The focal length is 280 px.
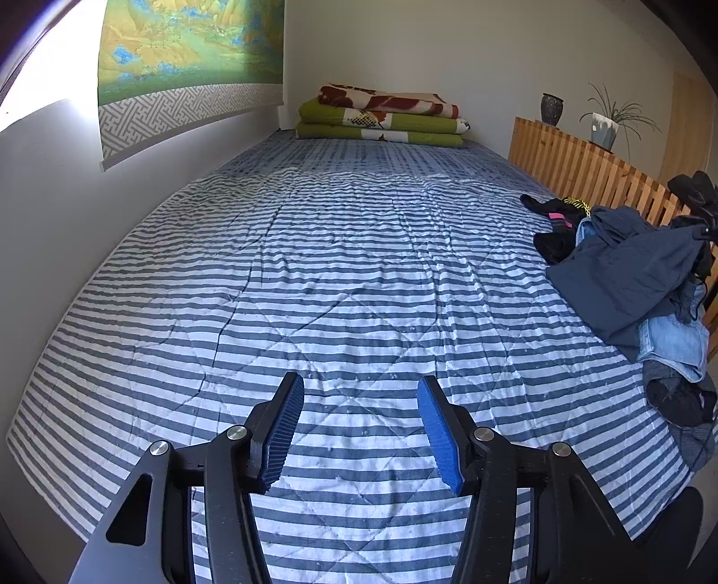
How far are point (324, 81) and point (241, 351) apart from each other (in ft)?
6.192

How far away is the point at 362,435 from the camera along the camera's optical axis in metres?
0.239

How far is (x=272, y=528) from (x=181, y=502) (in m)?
0.183

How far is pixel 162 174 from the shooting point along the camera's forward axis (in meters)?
0.616

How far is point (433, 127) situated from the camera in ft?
4.007

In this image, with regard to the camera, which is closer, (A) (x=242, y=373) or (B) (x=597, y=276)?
(A) (x=242, y=373)

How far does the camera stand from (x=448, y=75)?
1.314 meters

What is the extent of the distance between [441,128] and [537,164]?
539 mm

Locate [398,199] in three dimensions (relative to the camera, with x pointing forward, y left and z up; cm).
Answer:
(62.7, -8.9, 25.0)

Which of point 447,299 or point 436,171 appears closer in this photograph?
point 447,299

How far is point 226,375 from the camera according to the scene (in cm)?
28.0

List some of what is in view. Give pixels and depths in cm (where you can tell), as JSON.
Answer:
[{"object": "white plant pot", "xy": [602, 130]}, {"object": "folded blankets", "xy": [381, 117], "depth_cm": 120.9}, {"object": "wall hanging", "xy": [189, 58]}]

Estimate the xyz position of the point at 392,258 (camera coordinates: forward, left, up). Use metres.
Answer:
(0.447, -0.051, 0.074)

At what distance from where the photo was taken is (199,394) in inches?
10.12

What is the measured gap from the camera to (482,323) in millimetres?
346

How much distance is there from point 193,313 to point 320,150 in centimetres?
101.6

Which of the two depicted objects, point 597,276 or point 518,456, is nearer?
point 518,456

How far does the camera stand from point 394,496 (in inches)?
7.73
